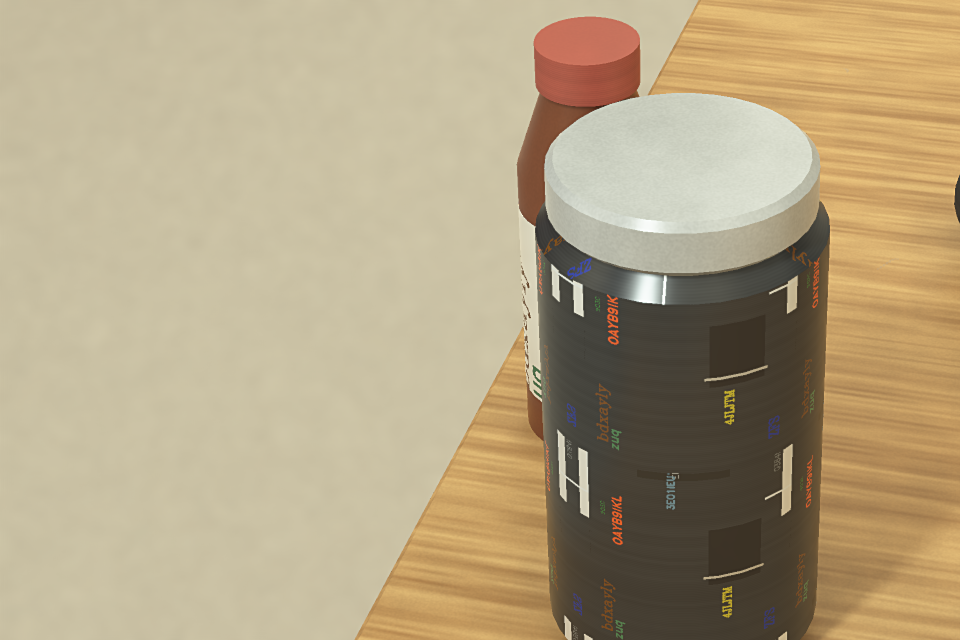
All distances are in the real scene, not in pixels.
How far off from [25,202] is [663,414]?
190.4 centimetres

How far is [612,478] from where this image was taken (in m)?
0.612

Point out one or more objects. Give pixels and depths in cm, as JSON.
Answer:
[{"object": "jar", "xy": [682, 370], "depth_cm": 58.7}]

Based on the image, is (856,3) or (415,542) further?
(856,3)

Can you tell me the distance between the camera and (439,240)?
2.329 meters

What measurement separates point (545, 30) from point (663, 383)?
5.63 inches

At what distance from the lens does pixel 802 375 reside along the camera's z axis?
1.980 ft

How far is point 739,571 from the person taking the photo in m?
0.624

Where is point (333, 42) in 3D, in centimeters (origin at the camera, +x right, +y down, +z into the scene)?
(-16.2, -30.7, 268.8)

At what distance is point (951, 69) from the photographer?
3.061ft

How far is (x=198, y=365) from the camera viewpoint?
217.0 cm

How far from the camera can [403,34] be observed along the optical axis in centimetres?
269.6

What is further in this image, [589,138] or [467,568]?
[467,568]

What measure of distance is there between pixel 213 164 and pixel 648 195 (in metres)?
1.922

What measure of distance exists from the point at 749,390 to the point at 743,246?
4.0 cm

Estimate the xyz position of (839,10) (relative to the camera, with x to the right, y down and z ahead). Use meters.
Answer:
(0.145, -0.125, 0.979)

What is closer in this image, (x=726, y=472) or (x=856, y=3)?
(x=726, y=472)

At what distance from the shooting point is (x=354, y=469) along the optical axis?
6.662 feet
